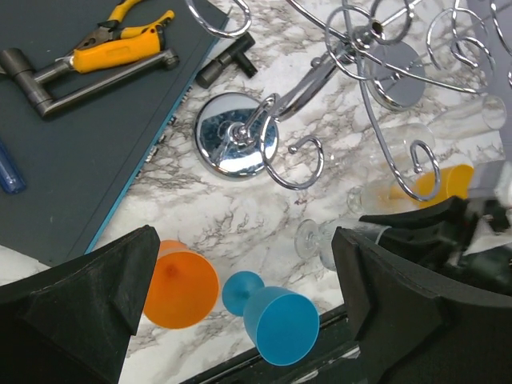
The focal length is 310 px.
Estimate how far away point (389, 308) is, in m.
0.09
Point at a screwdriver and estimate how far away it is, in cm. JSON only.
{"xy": [13, 184], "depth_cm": 37.4}
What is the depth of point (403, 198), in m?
0.53
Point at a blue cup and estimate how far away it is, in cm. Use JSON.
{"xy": [282, 320], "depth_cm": 42.0}
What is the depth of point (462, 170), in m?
0.48
